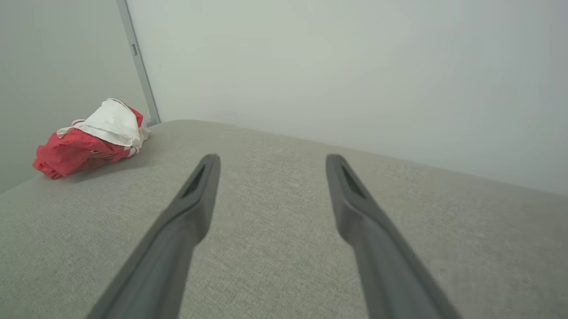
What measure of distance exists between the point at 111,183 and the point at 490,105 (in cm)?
61.9

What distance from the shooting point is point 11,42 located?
2.019 feet

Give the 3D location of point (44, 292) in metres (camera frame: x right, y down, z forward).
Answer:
(-0.229, 0.129, 0.241)

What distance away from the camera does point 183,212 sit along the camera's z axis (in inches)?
3.11

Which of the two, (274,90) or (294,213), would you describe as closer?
(294,213)

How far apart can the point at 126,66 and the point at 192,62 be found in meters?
0.28

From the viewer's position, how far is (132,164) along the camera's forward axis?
429mm

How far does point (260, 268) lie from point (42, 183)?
409 mm

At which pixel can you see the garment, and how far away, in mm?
[79, 152], 380 mm

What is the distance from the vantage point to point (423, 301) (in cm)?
5.9

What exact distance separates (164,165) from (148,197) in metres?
0.08

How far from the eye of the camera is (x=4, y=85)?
24.77 inches

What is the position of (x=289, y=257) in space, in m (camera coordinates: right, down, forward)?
(0.005, 0.091, 0.254)

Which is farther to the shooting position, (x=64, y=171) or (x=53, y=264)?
(x=64, y=171)

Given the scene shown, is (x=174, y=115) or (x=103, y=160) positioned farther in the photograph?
(x=174, y=115)

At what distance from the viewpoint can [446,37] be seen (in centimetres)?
44.3

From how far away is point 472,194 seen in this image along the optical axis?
0.33 m

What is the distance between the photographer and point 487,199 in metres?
0.32
